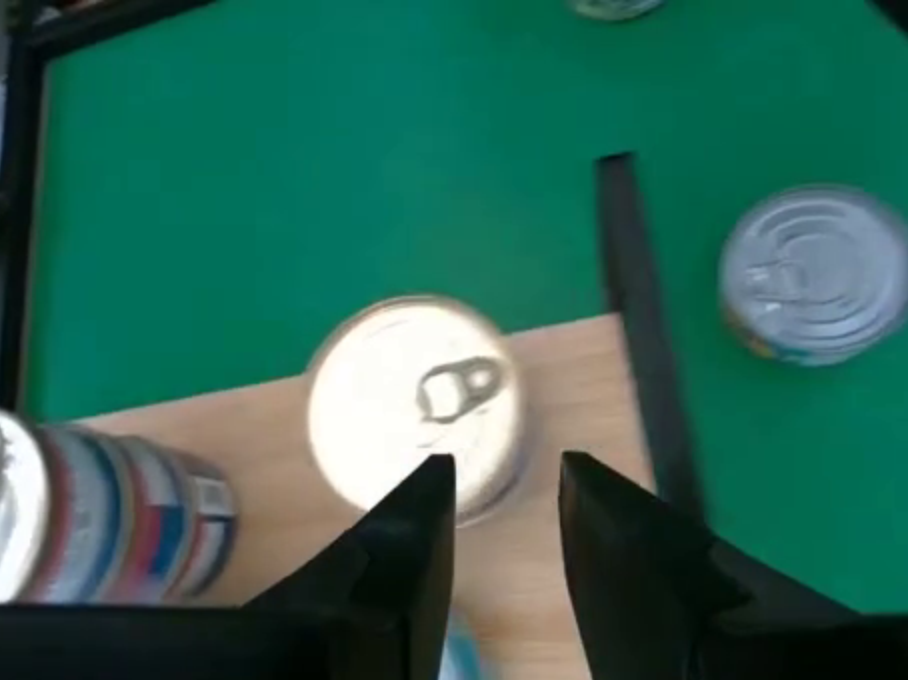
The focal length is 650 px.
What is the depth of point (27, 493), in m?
0.224
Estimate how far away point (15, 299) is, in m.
0.466
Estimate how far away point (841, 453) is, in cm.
31.7
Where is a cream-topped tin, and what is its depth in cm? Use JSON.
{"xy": [415, 401], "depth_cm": 24.2}
